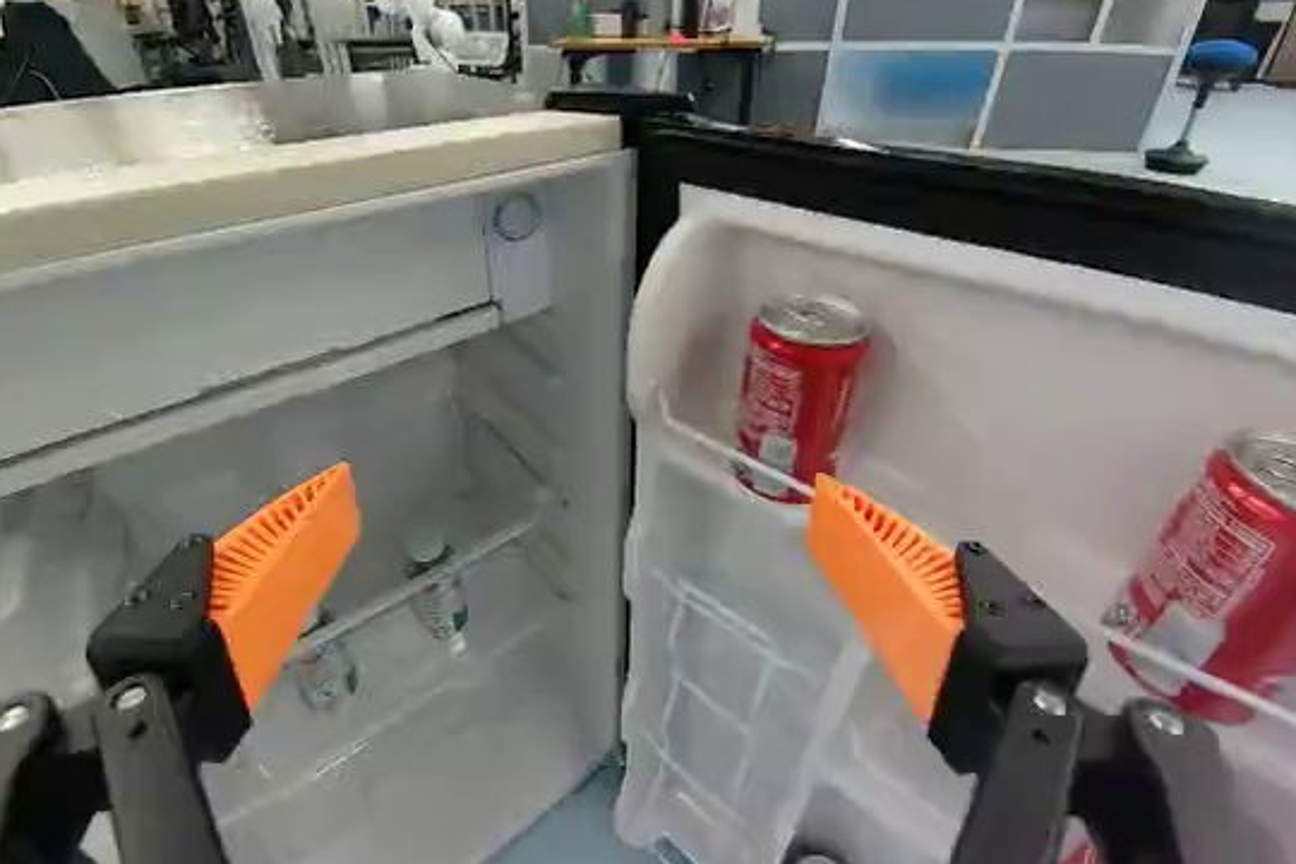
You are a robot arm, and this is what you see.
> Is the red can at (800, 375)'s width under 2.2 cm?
No.
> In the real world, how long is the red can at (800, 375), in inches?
3.5 in.
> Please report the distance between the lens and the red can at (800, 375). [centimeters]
27.0 cm.
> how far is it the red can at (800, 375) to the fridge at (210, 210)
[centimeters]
27.3 cm.
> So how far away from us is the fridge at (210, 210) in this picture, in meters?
0.246 m.
